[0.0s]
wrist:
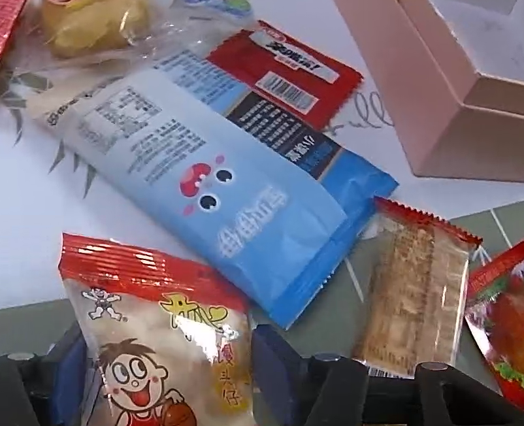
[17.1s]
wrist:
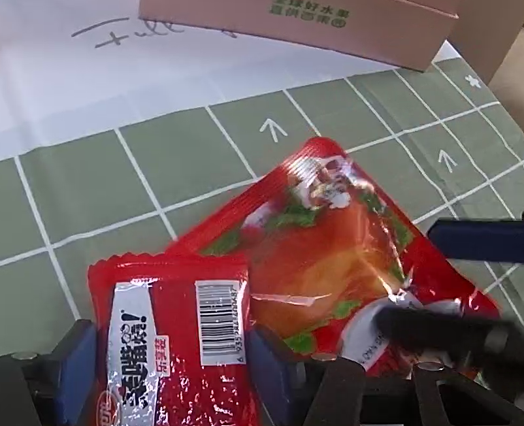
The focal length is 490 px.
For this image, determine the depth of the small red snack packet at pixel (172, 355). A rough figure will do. Somewhere near 14 centimetres.
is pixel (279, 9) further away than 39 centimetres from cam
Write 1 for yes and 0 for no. 0
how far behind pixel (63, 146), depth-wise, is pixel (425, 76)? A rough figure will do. My estimate is 12 centimetres.
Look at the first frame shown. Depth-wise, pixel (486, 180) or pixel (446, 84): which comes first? Pixel (446, 84) is closest.
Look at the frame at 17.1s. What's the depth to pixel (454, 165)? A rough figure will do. That's 28 centimetres.
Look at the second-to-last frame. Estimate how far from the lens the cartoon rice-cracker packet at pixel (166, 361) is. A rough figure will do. Depth: 11 centimetres.
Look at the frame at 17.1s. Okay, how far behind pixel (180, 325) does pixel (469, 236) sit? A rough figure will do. Depth difference is 5 centimetres.
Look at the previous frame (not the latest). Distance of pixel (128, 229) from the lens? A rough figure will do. About 18 centimetres from the camera.
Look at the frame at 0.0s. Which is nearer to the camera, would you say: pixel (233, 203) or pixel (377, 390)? I'd say pixel (377, 390).
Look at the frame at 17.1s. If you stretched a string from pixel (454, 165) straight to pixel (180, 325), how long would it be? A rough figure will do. Roughly 20 centimetres.
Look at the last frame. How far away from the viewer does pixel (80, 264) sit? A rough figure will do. Pixel (80, 264) sits about 17 centimetres away.
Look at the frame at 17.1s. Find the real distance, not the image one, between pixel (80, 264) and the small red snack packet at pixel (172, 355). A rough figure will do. It's about 6 centimetres.
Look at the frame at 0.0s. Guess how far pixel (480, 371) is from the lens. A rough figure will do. It's 17 centimetres away.
